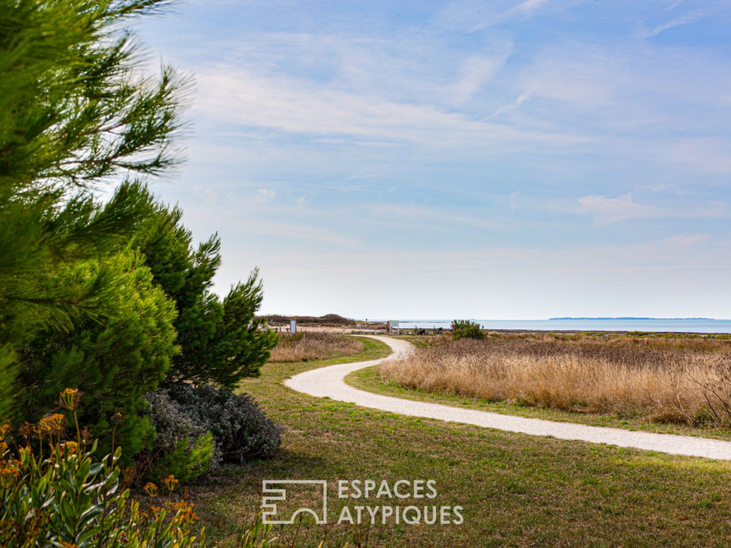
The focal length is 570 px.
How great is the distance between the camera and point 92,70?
2848mm

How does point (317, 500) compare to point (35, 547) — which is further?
point (317, 500)

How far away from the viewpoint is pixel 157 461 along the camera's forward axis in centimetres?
658

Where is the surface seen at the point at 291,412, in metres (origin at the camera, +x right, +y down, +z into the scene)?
(-1.63, 3.04, 12.52)

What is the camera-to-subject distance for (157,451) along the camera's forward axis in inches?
263

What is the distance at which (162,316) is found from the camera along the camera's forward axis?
6510 mm

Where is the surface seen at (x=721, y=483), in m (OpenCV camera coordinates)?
(4.57, 2.68, 7.32)

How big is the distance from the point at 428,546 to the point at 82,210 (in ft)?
14.3

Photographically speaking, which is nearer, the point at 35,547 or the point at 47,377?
the point at 35,547

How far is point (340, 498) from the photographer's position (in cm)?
655

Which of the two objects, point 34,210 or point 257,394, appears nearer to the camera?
point 34,210

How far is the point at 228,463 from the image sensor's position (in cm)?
817

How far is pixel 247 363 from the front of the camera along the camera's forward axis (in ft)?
29.5

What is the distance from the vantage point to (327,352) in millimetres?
30835

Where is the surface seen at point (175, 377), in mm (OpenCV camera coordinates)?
(-2881, 1571, 8629)

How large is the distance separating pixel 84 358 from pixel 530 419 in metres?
9.86

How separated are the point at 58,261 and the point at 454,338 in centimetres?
2876

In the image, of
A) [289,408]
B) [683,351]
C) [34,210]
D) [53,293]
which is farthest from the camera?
[683,351]

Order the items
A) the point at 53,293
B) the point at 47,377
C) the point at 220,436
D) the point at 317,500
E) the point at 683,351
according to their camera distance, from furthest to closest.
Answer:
the point at 683,351, the point at 220,436, the point at 317,500, the point at 47,377, the point at 53,293

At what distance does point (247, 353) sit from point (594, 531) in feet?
17.8

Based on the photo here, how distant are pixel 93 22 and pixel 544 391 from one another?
44.8ft

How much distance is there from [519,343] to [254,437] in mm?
18893

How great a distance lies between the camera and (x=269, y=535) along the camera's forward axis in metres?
5.22
